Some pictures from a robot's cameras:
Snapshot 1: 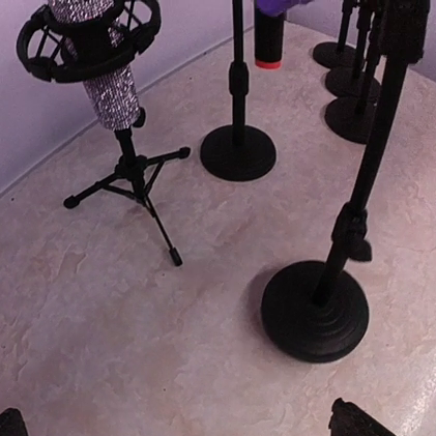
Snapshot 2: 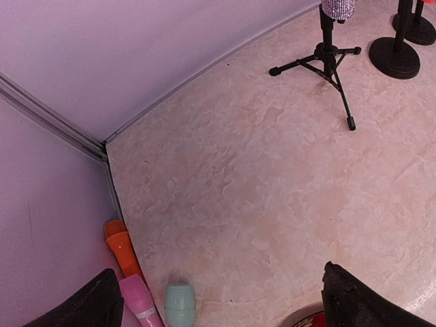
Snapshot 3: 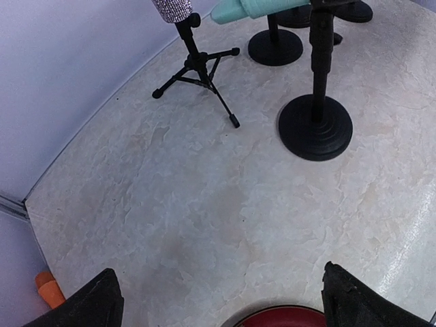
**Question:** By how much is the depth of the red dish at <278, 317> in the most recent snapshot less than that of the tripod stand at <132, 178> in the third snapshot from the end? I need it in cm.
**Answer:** 20.2 centimetres

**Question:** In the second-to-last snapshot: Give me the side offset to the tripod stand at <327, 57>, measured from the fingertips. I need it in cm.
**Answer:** right: 17.0 centimetres

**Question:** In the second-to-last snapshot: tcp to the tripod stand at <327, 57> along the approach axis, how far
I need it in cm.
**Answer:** 30.2 centimetres

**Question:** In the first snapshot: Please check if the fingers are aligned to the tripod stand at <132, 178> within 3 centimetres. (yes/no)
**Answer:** no

